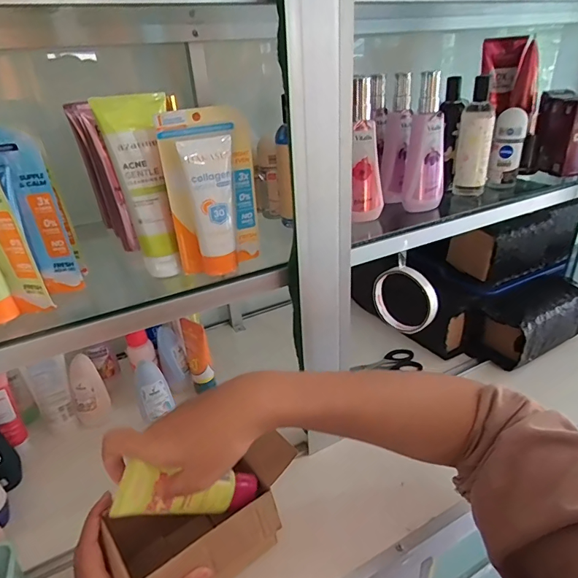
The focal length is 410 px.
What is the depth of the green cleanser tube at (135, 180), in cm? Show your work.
Edge pixels: (140, 93), (156, 278)
Physical size ~ 17.0 cm
Apparent size = sqrt((156 - 140)**2 + (278 - 93)**2) = 186 px
Distance from the camera = focal length * physical size / apparent size = 410 * 17.0 / 186 = 37.5 cm
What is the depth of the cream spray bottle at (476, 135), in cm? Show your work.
Edge pixels: (484, 75), (466, 196)
Physical size ~ 16.3 cm
Apparent size = sqrt((484 - 466)**2 + (196 - 75)**2) = 122 px
Distance from the camera = focal length * physical size / apparent size = 410 * 16.3 / 122 = 54.8 cm
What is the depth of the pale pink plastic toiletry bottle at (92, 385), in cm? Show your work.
Edge pixels: (78, 353), (97, 425)
Physical size ~ 10.1 cm
Apparent size = sqrt((97 - 78)**2 + (425 - 353)**2) = 74 px
Distance from the camera = focal length * physical size / apparent size = 410 * 10.1 / 74 = 56.0 cm
